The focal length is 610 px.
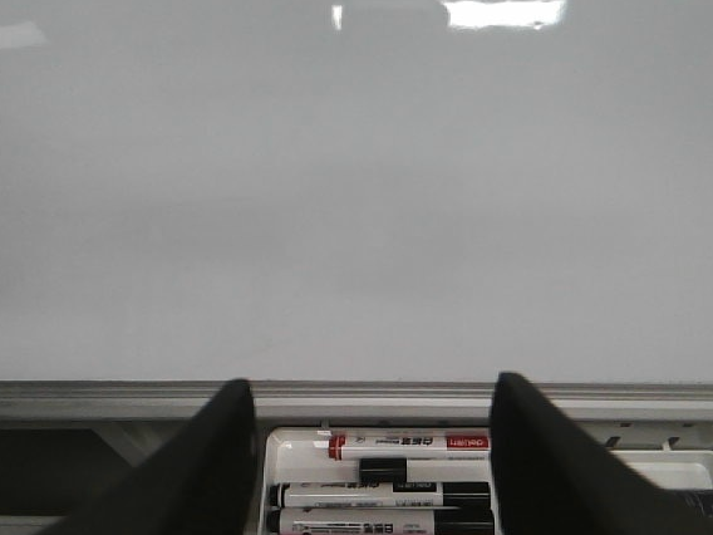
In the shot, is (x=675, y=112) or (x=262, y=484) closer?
(x=675, y=112)

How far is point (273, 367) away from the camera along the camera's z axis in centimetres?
28.9

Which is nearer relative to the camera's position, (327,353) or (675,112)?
(675,112)

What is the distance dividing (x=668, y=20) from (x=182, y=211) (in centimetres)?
19.8

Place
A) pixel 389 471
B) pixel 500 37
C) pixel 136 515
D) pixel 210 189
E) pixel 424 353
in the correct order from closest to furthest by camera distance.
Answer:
1. pixel 136 515
2. pixel 500 37
3. pixel 210 189
4. pixel 424 353
5. pixel 389 471

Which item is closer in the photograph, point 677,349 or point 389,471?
point 677,349

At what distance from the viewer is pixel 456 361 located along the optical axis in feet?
0.93

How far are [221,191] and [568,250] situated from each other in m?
0.15

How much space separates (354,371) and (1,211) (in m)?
0.17

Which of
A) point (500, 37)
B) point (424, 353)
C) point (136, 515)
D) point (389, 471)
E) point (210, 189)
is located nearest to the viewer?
point (136, 515)

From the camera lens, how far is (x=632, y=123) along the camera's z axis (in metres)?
0.23

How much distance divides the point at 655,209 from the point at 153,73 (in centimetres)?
20.3

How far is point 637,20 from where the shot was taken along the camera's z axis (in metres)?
0.21

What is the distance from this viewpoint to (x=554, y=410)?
0.10m

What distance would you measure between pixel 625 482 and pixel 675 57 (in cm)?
19.0

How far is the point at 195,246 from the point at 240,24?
94mm

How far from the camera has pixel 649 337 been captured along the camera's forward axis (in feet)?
0.88

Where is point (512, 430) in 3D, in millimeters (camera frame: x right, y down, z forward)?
(26, 27, 101)

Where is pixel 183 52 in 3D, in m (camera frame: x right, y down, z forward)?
(-0.064, -0.080, 0.231)

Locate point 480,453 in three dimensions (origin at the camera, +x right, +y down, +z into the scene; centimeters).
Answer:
(8.3, 12.5, 41.5)

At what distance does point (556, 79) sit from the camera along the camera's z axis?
0.22 metres

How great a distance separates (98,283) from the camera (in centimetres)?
27.8

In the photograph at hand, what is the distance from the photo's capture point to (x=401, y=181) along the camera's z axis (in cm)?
24.7
